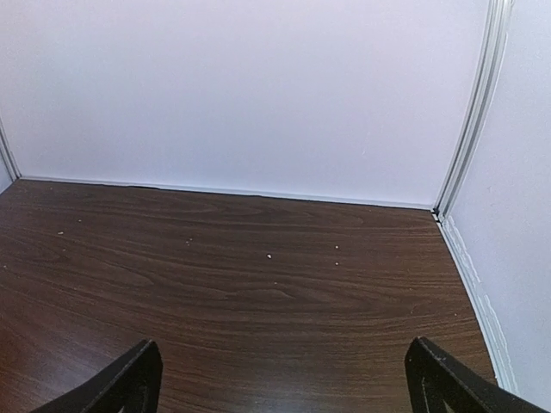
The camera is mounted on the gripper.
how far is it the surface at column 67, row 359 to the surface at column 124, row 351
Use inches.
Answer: Roughly 3.4 inches.
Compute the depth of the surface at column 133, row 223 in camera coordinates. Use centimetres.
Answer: Its depth is about 49.9 centimetres.
